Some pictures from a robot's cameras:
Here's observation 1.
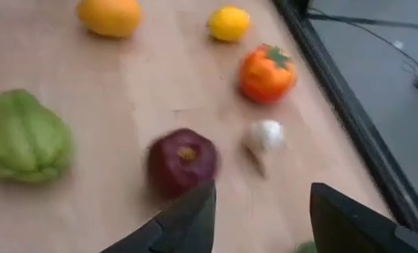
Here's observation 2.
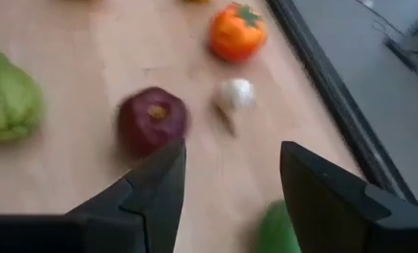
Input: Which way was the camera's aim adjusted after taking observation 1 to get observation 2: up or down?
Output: down
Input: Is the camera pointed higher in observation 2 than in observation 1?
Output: no
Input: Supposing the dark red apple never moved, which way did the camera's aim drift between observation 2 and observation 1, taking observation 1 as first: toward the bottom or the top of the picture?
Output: the bottom
